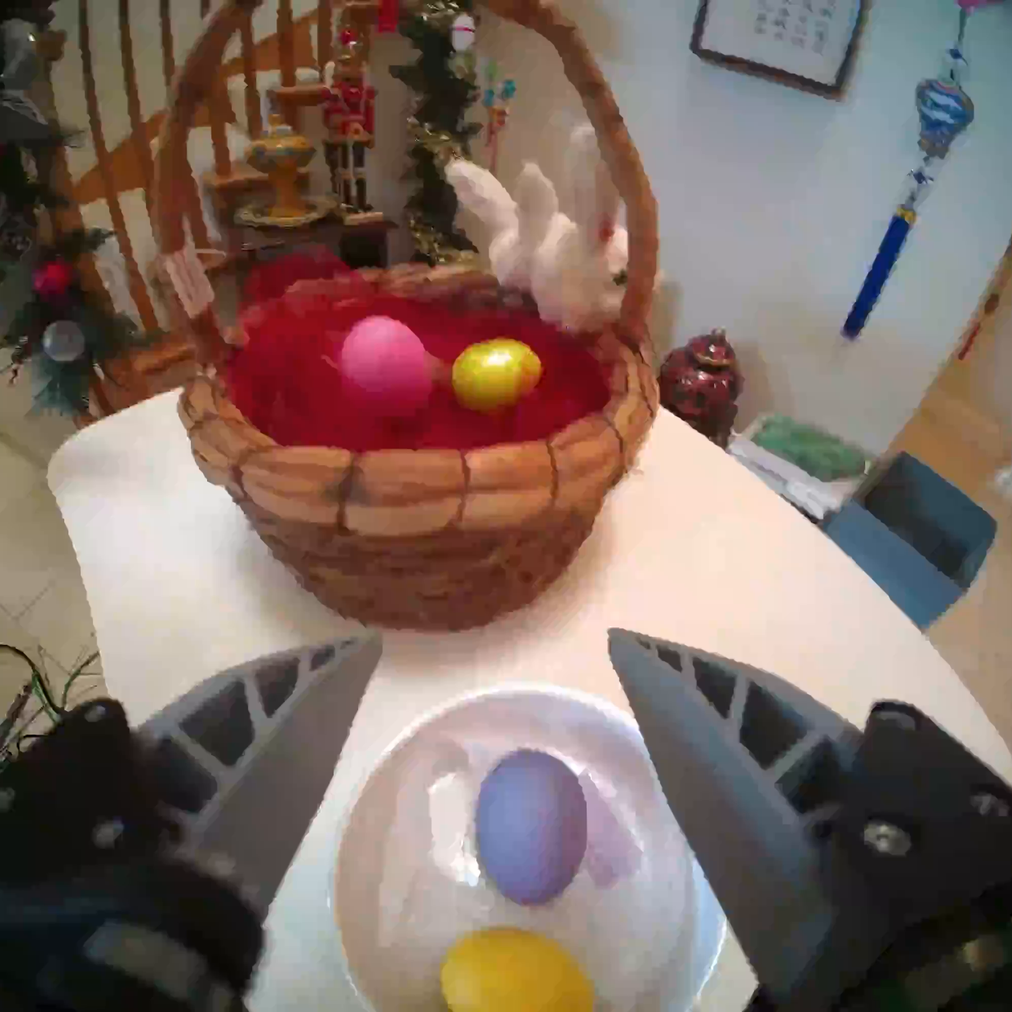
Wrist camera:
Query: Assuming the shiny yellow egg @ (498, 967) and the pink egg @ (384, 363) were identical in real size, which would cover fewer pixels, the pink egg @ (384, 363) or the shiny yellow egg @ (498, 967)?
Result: The pink egg.
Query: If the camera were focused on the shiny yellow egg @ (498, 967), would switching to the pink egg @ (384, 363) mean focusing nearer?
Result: No.
